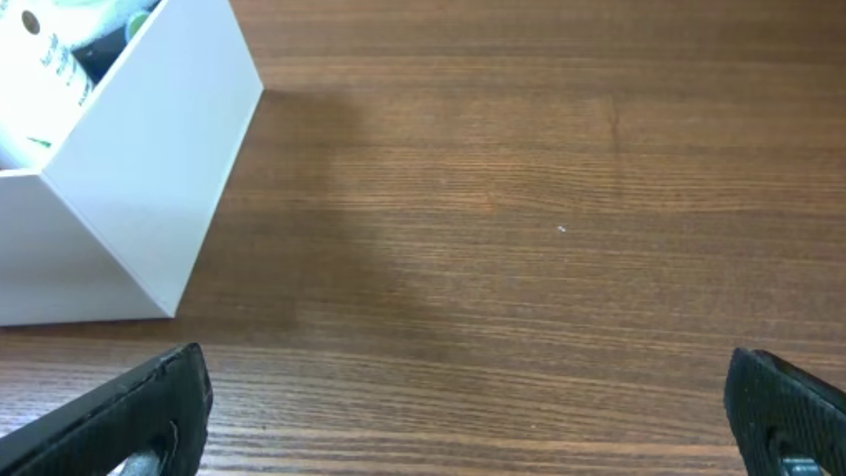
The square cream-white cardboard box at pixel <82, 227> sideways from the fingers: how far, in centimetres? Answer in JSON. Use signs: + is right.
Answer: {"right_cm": -15.2}
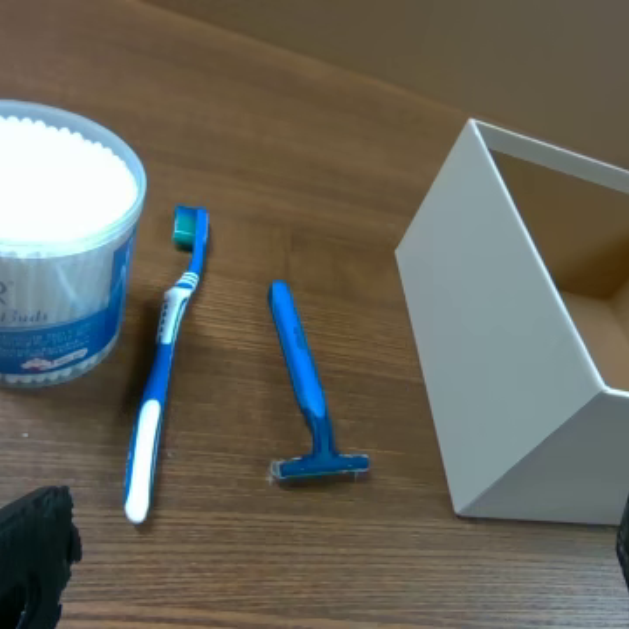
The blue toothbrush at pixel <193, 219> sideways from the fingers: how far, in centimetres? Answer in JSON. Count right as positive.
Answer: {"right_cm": -9.1}
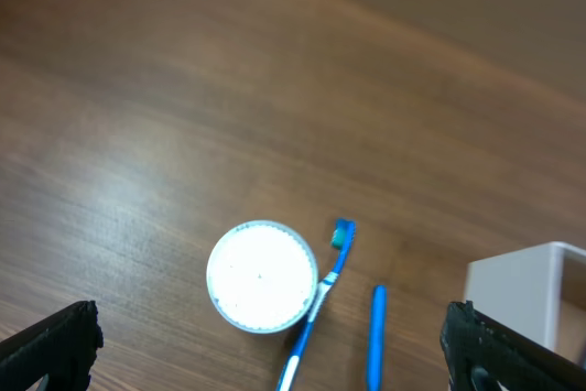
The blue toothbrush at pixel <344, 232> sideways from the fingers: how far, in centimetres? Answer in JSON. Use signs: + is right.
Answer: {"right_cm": 6.8}
